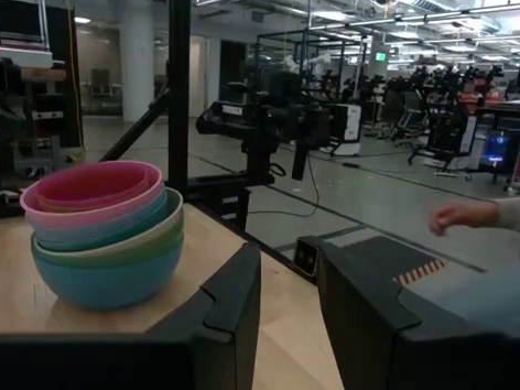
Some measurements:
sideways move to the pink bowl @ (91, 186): Left 22.6cm.
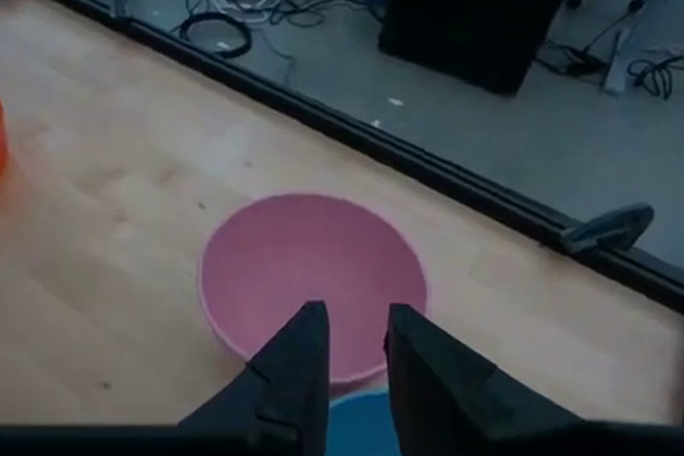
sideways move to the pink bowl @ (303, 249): Left 1.3cm.
